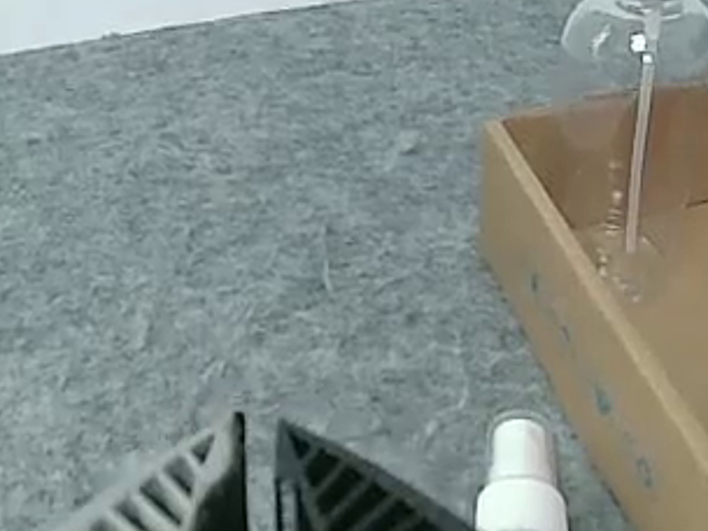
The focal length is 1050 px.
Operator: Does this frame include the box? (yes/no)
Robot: yes
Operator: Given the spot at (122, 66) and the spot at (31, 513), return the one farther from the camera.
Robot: the spot at (122, 66)
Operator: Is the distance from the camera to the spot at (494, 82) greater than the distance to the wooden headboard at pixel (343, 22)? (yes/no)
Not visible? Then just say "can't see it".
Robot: can't see it
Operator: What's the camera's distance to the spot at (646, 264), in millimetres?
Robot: 395 mm
